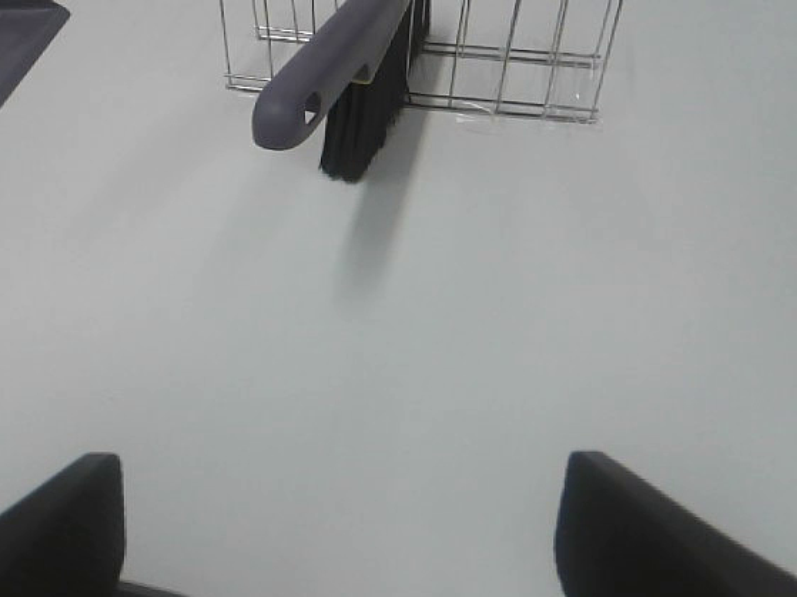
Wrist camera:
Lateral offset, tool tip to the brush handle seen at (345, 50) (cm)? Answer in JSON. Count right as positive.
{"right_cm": 0.9}
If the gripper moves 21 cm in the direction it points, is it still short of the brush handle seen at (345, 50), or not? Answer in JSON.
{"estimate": true}
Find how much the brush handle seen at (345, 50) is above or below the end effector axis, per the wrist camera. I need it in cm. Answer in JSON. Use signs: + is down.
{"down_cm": -6.9}
